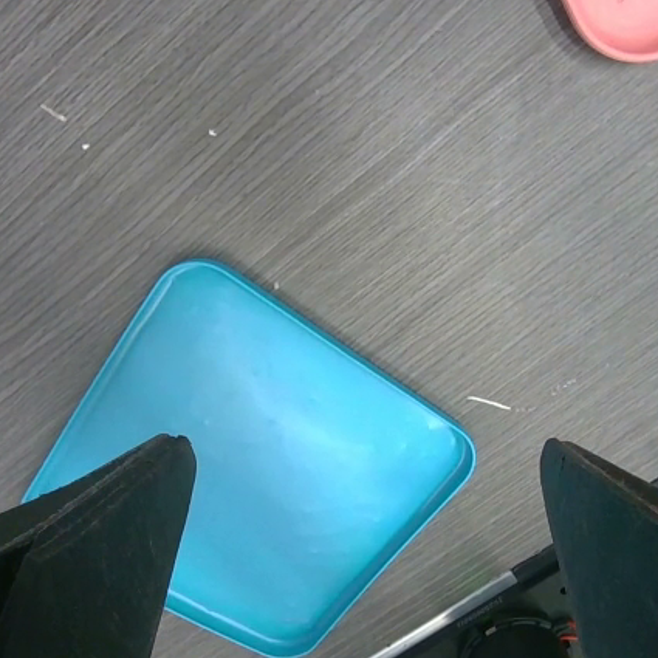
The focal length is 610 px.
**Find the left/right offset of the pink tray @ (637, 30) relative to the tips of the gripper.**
Roughly 11.5 cm right.

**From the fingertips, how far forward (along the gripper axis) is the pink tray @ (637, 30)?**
Approximately 19.3 cm.

